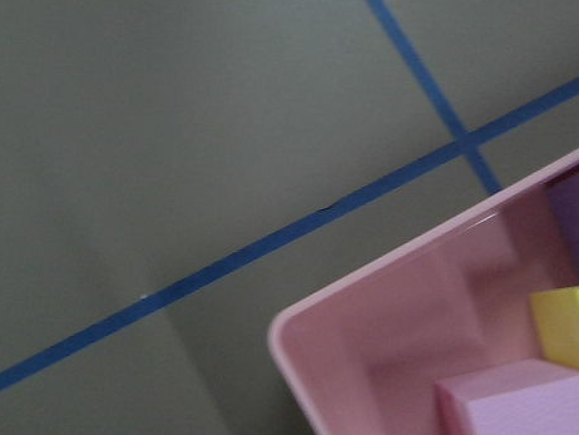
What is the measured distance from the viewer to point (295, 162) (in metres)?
0.37

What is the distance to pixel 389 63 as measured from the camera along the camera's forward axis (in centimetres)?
38.1

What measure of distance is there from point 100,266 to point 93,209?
3.6 centimetres

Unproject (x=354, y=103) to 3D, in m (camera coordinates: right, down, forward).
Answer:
(0.042, -0.074, 0.377)

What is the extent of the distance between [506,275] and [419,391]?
0.291 feet

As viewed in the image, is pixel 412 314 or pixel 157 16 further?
pixel 157 16

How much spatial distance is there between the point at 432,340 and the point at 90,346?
0.21 meters

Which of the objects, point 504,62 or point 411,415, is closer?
point 411,415

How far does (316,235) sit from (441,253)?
0.08 meters

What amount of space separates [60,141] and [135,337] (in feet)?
0.44

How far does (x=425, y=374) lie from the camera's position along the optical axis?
13.90 inches

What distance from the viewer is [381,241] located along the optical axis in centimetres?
36.6

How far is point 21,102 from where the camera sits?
372 mm

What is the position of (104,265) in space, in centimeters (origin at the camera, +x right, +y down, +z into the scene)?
(-11.6, 3.0, 36.1)

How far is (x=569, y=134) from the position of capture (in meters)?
0.38

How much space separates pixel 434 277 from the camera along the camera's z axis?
359mm

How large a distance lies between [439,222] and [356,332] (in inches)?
3.40

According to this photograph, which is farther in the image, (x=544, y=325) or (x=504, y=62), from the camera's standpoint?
(x=504, y=62)

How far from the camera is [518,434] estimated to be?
287 mm

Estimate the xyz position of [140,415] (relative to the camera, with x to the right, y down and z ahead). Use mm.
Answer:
(-90, 120, 350)

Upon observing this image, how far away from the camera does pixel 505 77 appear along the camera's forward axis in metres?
0.38
